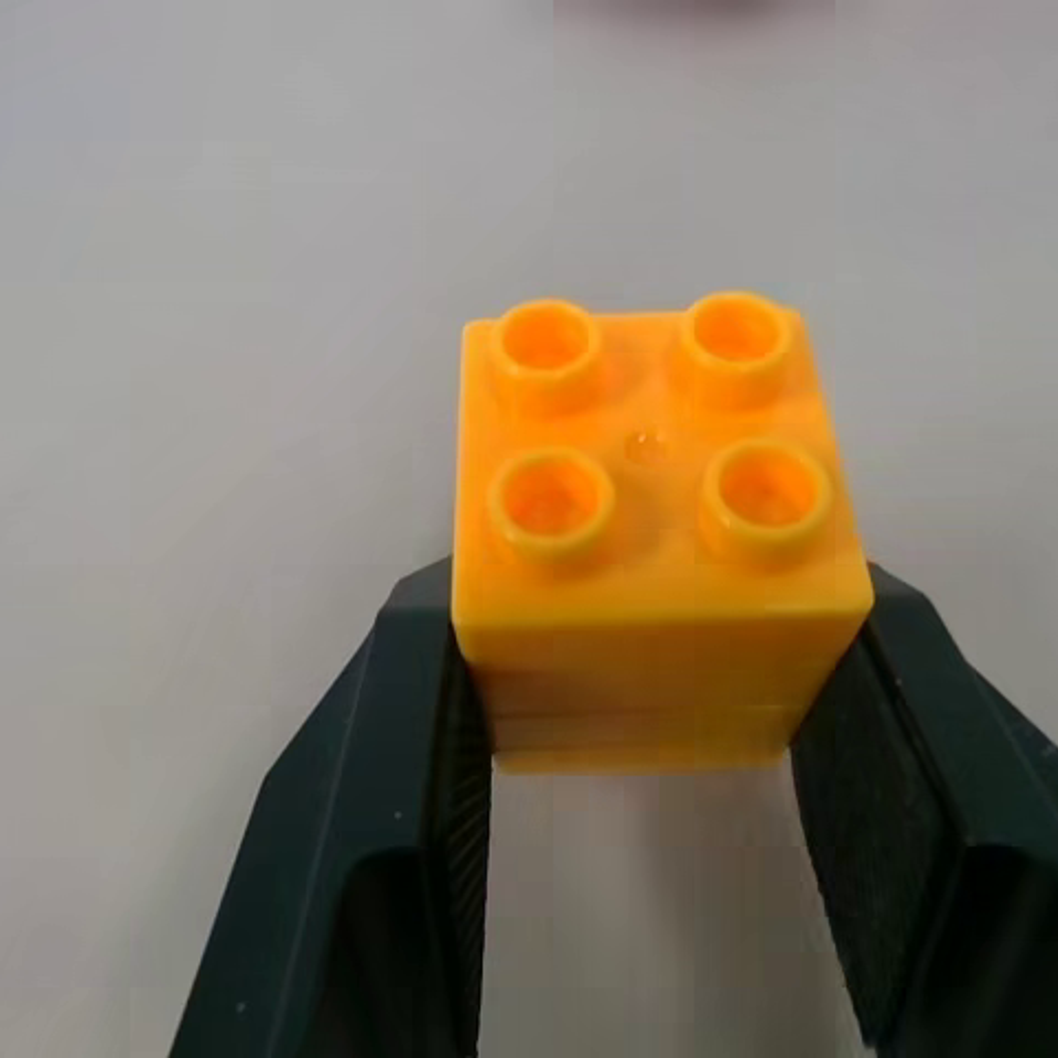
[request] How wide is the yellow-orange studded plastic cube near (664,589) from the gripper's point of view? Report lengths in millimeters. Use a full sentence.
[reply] The span of the yellow-orange studded plastic cube near (664,589) from edge to edge is 33 mm.
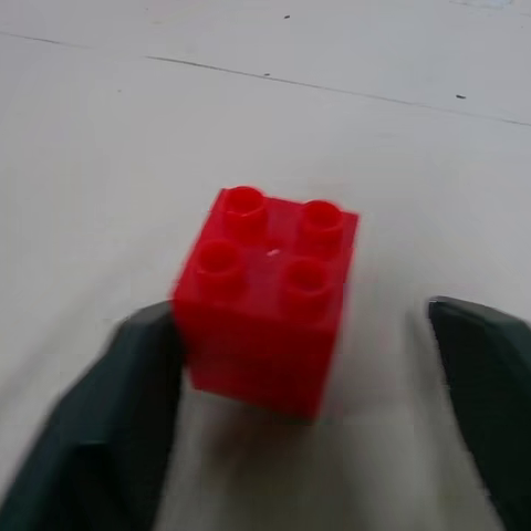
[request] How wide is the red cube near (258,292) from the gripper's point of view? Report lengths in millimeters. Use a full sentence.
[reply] The span of the red cube near (258,292) from edge to edge is 30 mm.
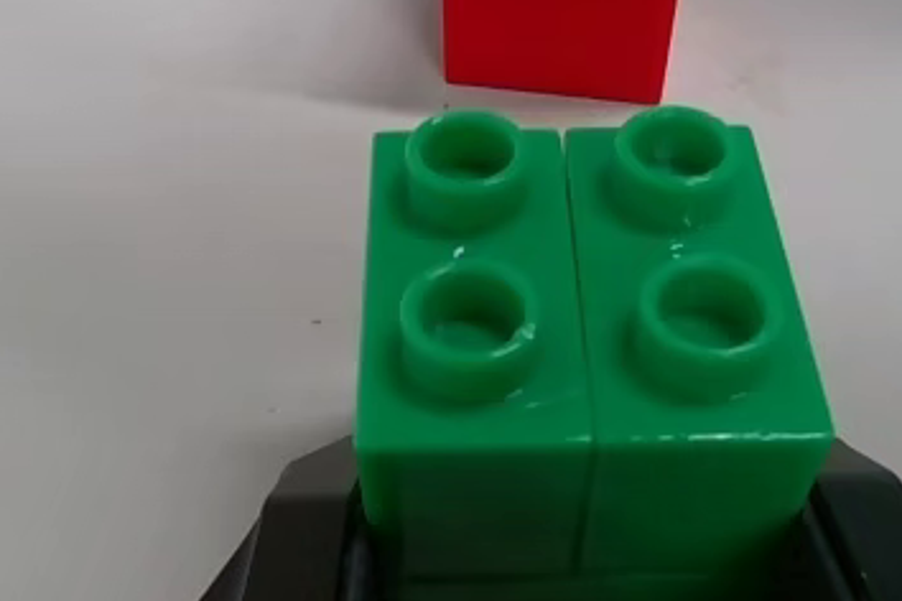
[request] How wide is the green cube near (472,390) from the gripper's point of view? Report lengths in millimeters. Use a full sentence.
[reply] The span of the green cube near (472,390) from edge to edge is 16 mm.
